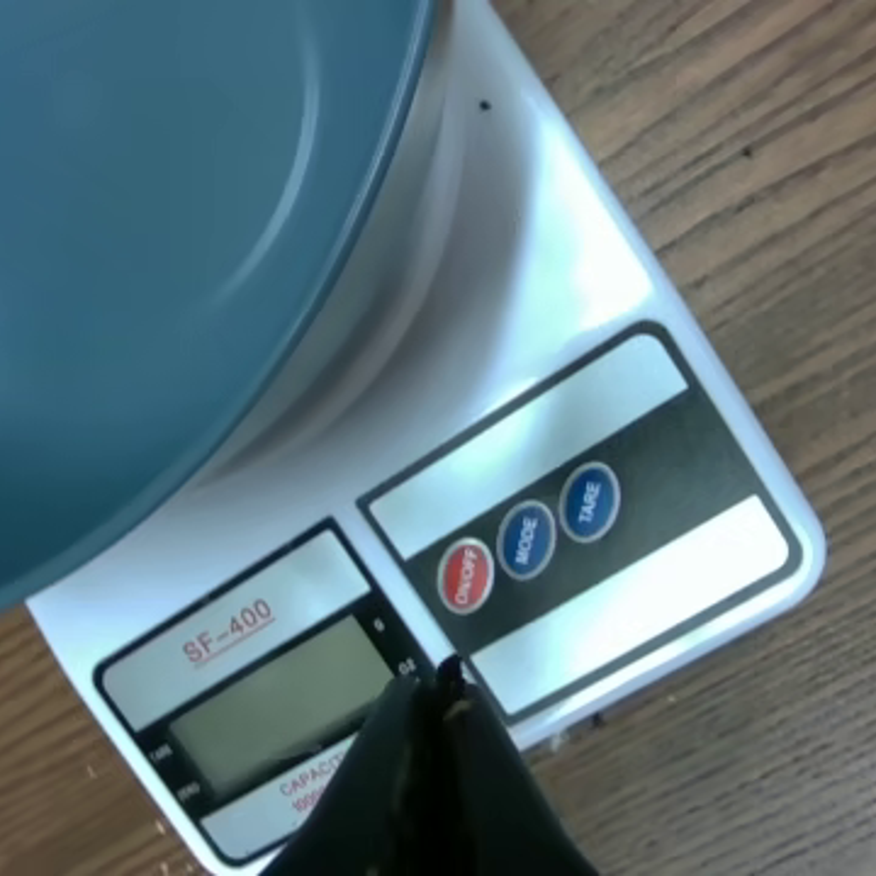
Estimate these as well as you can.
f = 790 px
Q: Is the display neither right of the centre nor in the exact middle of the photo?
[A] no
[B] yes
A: [B]
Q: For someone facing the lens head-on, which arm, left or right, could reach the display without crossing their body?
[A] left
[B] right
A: [B]
